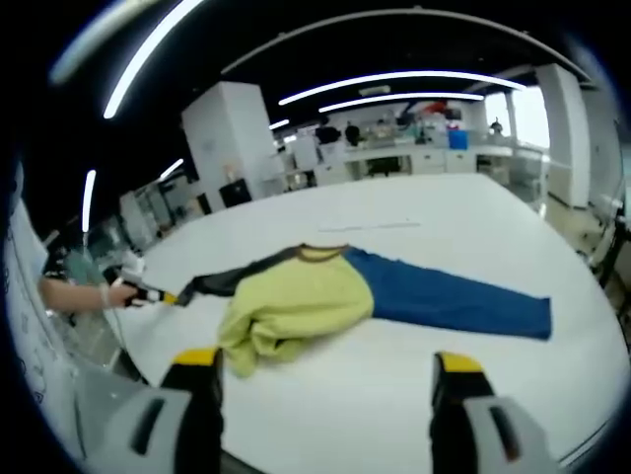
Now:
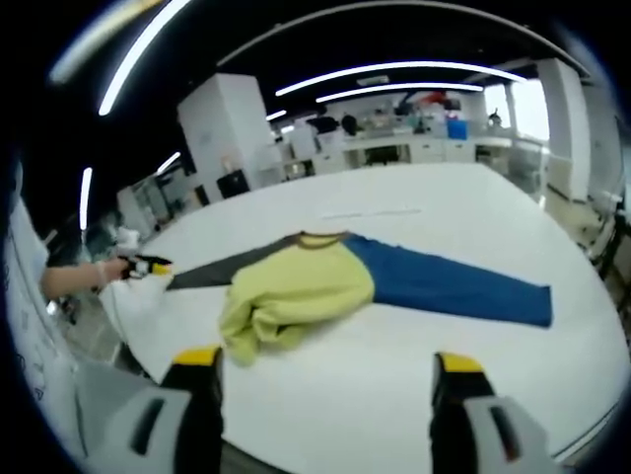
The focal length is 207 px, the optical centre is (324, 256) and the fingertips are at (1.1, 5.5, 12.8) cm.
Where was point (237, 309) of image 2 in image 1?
[236, 322]
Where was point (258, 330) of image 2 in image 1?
[257, 343]
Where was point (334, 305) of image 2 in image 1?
[333, 320]
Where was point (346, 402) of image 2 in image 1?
[343, 414]
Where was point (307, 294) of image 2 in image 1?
[306, 309]
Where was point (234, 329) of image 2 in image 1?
[233, 341]
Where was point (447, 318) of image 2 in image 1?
[446, 333]
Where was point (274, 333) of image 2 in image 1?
[273, 346]
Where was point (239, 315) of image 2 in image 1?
[238, 328]
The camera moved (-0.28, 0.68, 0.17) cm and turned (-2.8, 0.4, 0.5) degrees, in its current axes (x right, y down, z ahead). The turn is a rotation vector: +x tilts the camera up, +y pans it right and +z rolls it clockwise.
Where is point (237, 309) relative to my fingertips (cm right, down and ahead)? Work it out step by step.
Same point in image 1: (236, 322)
Lens distortion: small
Corrected for the turn = (236, 322) rotated by (2.8, -0.4, -0.5) degrees = (236, 312)
Shift in y = 312 − 309 = 3 px, too small to triangulate
Estimated depth ≈ 27.0 cm
Right of the camera ≈ -12.5 cm
Down from the camera ≈ 7.5 cm
From the fingertips = (right, down, depth) − fingertips = (-12.5, 7.5, 27.0) − (1.1, 5.5, 12.8) = (-13.6, 2.0, 14.2) cm
Between the fingers? no
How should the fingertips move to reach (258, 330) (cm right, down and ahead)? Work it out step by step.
Same point in image 1: (257, 343)
Lens distortion: small
Corrected for the turn = (257, 343) rotated by (2.8, -0.4, -0.5) degrees = (257, 332)
Shift in y = 332 − 330 = 2 px, too small to triangulate
Estimated depth ≈ 25.8 cm
Right of the camera ≈ -8.9 cm
Down from the camera ≈ 9.9 cm
From the fingertips = (right, down, depth) − fingertips = (-8.9, 9.9, 25.8) − (1.1, 5.5, 12.8) = (-10.0, 4.4, 13.0) cm
Between the fingers? no
